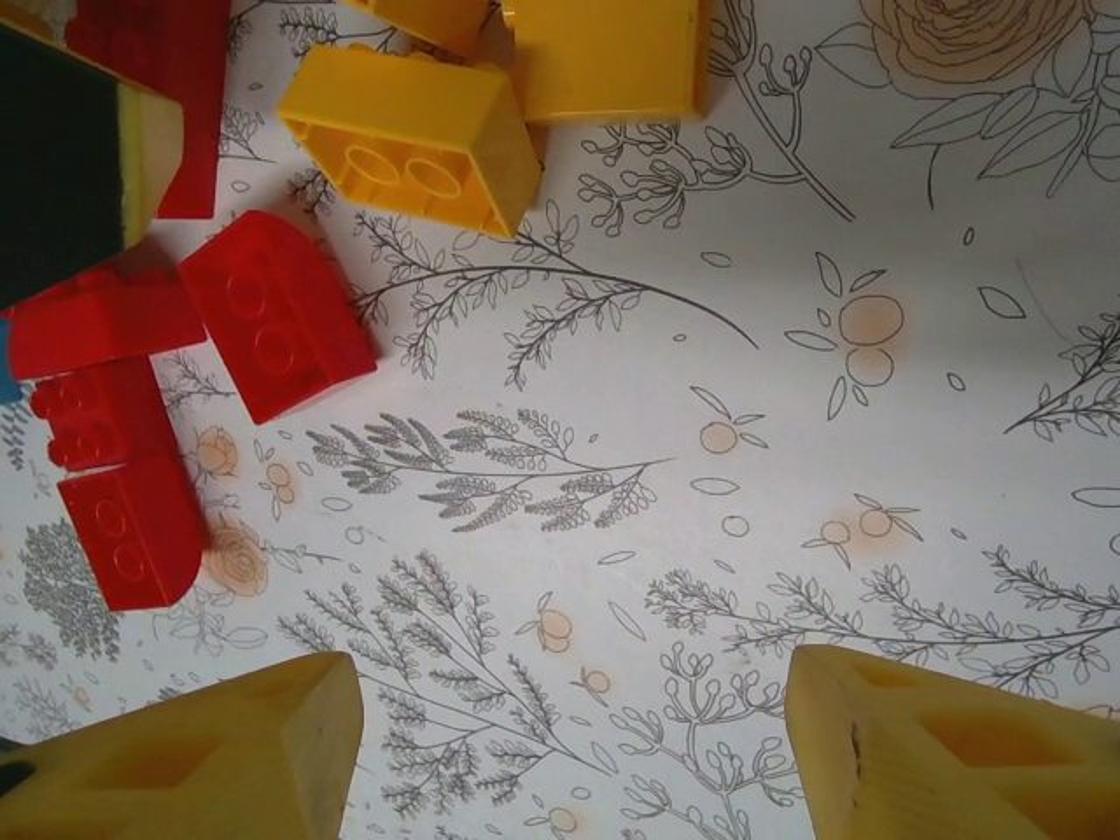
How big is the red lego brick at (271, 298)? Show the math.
Real size: about 4.8 cm
Opposite edges: (233, 222), (318, 393)
Size in the image = sqrt((318 - 233)^2 + (393 - 222)^2) = 191 px
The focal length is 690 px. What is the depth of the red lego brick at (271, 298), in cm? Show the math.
Depth = focal length * real size / size in the image = 690 * 4.8 / 191 = 17.3 cm
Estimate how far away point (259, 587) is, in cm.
23.5
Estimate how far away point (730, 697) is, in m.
0.181
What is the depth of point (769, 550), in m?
0.167
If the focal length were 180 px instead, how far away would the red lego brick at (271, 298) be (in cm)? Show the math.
Depth = focal length * real size / size in the image = 180 * 4.8 / 191 = 4.5 cm
